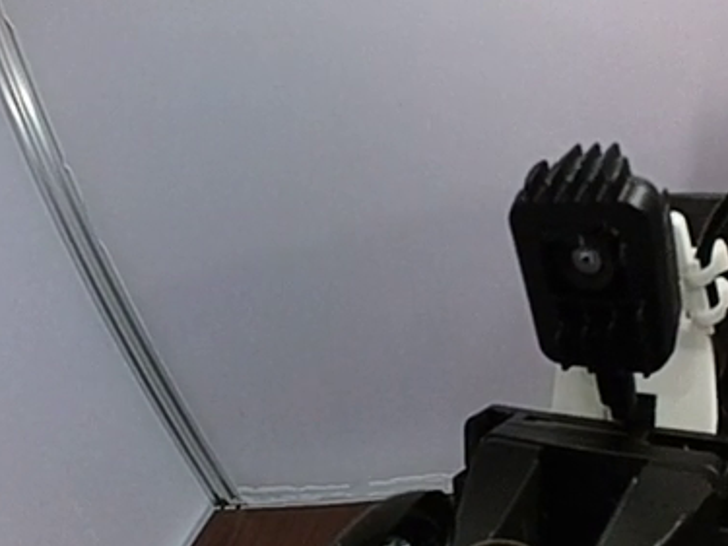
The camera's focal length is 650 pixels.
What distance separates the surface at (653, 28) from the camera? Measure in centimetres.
51.1
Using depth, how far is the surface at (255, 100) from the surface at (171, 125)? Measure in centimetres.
11.4
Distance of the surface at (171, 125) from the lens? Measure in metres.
0.708
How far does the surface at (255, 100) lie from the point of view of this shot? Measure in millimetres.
663
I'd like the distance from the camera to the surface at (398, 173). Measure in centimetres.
64.5
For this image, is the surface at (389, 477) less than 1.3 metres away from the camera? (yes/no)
yes
